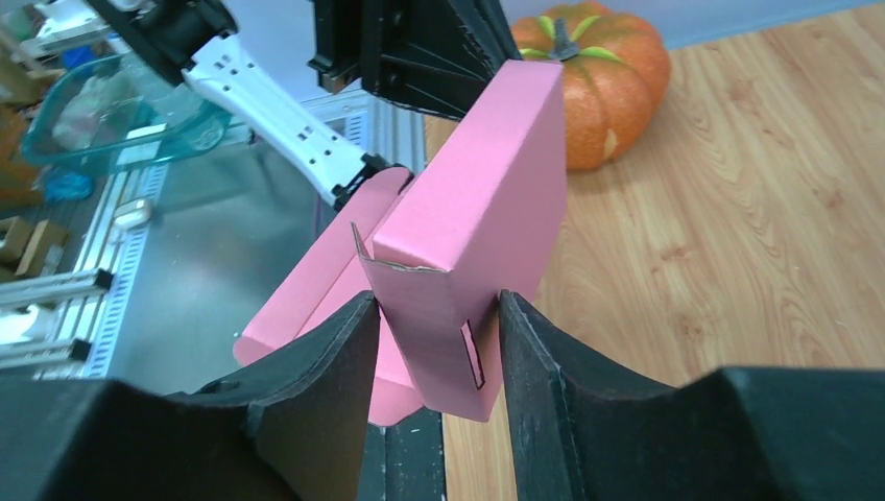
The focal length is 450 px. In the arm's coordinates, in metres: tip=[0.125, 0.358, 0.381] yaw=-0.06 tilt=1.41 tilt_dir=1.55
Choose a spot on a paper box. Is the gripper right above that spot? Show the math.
Paper box: pixel (450, 235)
Where the gripper would land: (420, 302)
Gap right in the picture ≈ 0.017 m
Gap up in the picture ≈ 0.004 m
Picture right, in the arm's axes = (cos(yaw), sin(yaw)) = (cos(-0.06), sin(-0.06)) = (0.998, -0.060)
Picture up, in the arm's axes = (-sin(yaw), cos(yaw)) = (0.060, 0.998)
Move = gap right × picture right + gap up × picture up = 0.017 × (0.998, -0.060) + 0.004 × (0.060, 0.998) = (0.017, 0.003) m
Target = tip + move = (0.125, 0.358) + (0.017, 0.003) = (0.142, 0.361) m
Length of the move = √(0.017² + 0.003²) = 0.017 m
Lined up (within 0.02 m)? 0.017 < 0.02, so yes
